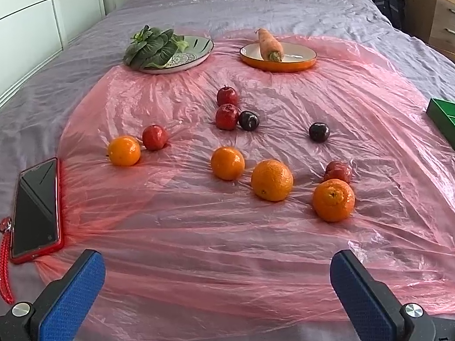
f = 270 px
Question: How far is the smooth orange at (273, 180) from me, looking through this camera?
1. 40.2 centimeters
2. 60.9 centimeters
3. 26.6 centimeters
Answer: 3

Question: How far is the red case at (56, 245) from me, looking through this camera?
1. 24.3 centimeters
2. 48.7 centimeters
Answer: 1

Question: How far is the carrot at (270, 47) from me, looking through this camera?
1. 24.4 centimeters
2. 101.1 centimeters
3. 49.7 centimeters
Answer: 3

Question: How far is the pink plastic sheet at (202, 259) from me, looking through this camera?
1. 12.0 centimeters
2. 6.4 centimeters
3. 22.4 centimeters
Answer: 3

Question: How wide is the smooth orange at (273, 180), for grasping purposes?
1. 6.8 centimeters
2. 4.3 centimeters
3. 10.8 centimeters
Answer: 2

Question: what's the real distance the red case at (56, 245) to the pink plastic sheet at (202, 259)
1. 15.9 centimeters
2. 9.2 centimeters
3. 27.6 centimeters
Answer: 1

